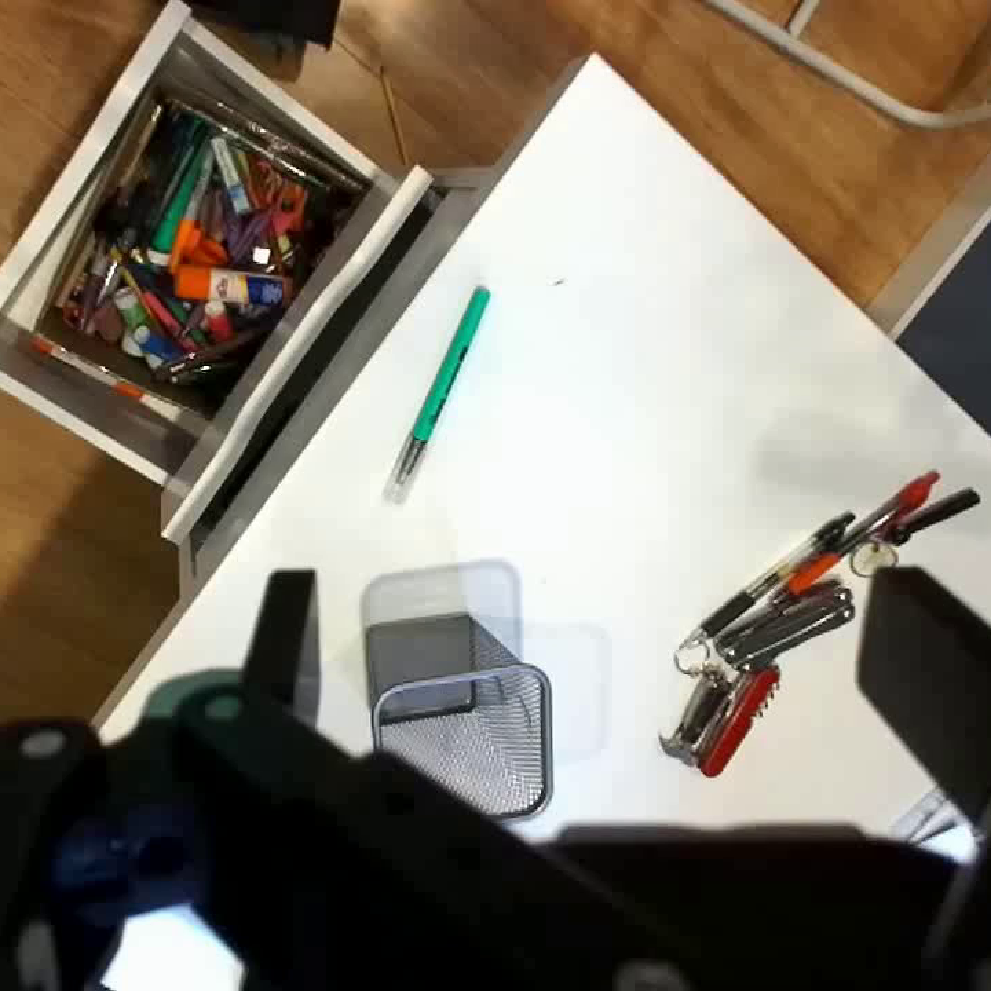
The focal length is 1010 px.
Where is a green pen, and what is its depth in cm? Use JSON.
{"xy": [481, 293], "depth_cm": 57.5}
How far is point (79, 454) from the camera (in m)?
1.29
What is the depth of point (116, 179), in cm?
82.1
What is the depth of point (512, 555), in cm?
63.4
